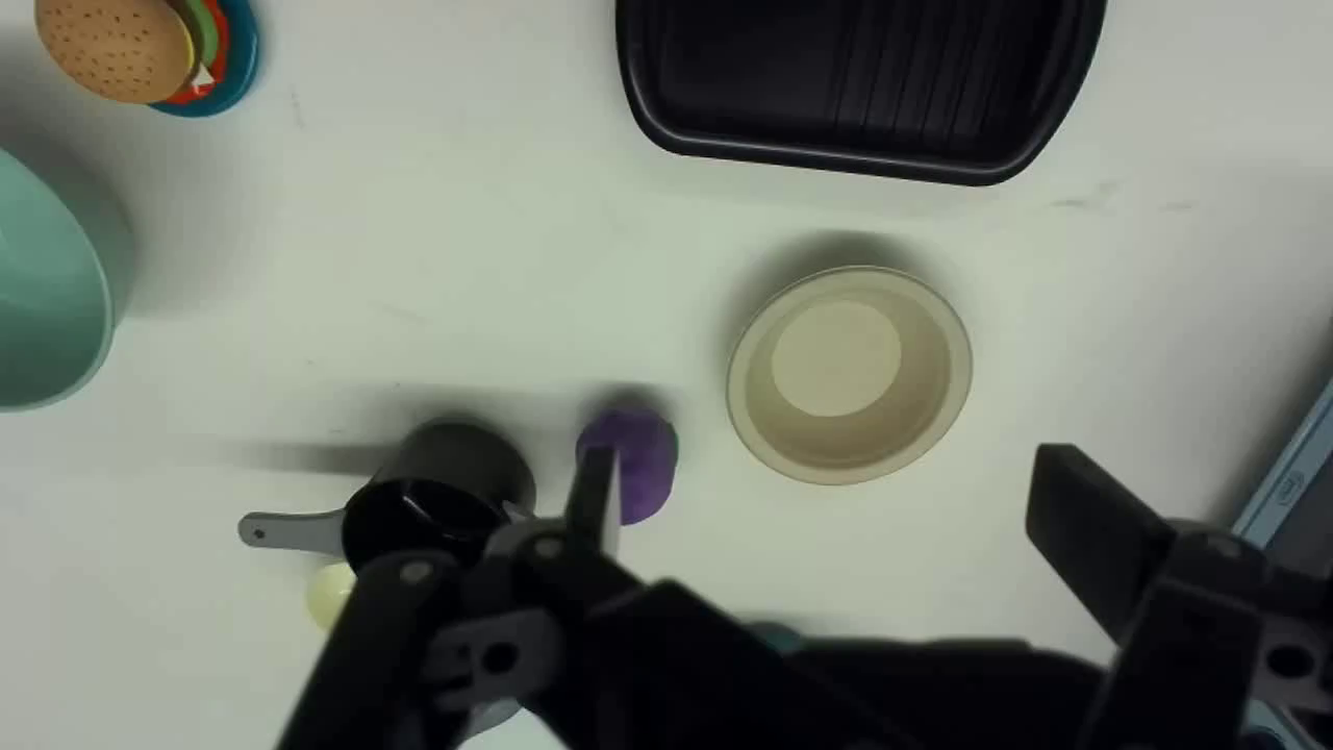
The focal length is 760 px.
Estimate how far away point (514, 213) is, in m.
0.472
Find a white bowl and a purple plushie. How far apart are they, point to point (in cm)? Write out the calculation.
White bowl: at (849, 378), depth ≈ 52.7 cm
Purple plushie: at (631, 430), depth ≈ 49.6 cm
Difference in the image plane ≈ 15.2 cm
Depth difference = 52.7 - 49.6 = 3.1 cm
Straight-line distance = sqrt(difference in the image plane^2 + depth difference^2) = sqrt(15.2^2 + 3.1^2) = 15.5 cm
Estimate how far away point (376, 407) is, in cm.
53.6
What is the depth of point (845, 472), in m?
0.523
